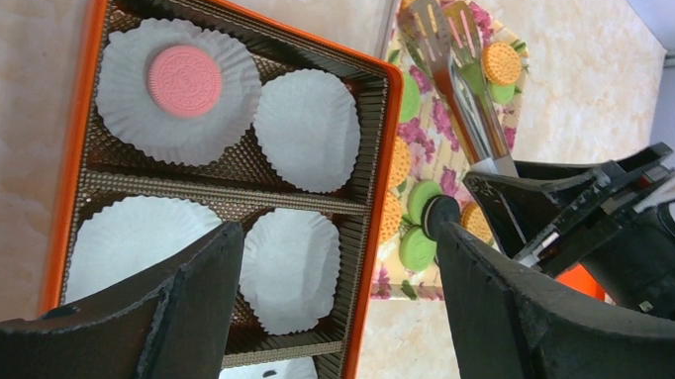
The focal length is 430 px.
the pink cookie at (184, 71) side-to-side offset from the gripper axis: 9 cm left
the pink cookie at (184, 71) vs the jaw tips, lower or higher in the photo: higher
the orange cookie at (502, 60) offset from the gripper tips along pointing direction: 30 cm
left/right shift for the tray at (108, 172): 12 cm left
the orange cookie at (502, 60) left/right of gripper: right
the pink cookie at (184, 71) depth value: 26 cm
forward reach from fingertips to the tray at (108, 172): 6 cm
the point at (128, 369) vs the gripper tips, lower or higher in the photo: lower
